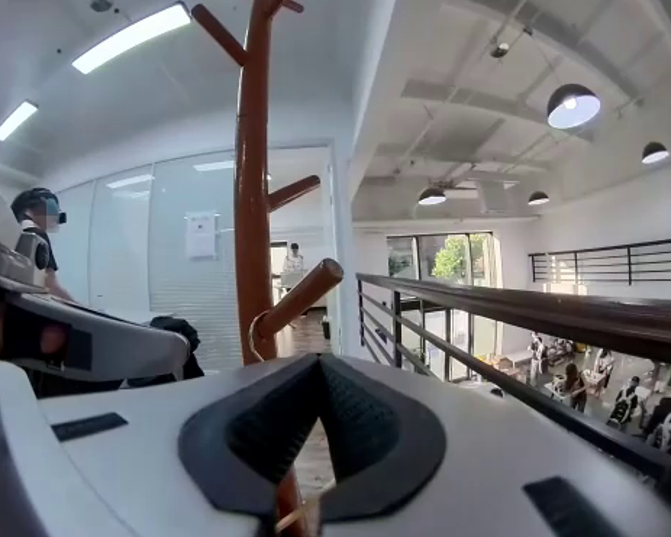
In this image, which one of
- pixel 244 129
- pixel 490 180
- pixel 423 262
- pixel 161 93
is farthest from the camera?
pixel 423 262

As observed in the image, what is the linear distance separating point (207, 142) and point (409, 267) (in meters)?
5.30

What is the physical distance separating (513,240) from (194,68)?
8188mm

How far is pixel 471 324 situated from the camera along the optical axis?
5899 mm

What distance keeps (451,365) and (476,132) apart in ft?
19.01

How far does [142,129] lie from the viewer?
5.780 ft

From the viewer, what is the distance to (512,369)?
498.4 centimetres

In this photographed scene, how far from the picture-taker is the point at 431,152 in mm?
4119

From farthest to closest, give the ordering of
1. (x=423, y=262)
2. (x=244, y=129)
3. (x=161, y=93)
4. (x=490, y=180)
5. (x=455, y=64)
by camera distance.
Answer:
(x=423, y=262)
(x=490, y=180)
(x=455, y=64)
(x=161, y=93)
(x=244, y=129)

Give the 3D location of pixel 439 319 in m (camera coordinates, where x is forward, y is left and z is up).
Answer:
(5.869, -2.911, -1.445)

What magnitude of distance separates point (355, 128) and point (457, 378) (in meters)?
6.74

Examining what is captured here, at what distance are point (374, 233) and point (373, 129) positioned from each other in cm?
386.9

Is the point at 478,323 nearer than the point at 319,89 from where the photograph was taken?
No

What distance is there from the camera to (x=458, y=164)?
4.44 meters

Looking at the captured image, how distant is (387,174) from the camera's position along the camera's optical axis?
5.00 m

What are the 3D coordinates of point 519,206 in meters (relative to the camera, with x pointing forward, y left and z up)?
(4.335, -4.452, 1.392)

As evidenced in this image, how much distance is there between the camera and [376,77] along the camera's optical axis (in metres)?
1.01

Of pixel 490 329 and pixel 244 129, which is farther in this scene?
pixel 490 329

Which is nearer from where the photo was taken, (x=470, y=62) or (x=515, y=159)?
(x=470, y=62)

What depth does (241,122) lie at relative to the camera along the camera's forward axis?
0.653 ft

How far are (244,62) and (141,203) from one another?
268.0cm

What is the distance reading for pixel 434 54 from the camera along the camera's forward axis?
1.82 metres

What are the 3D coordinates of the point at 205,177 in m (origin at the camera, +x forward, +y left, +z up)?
(1.946, 1.357, 0.936)
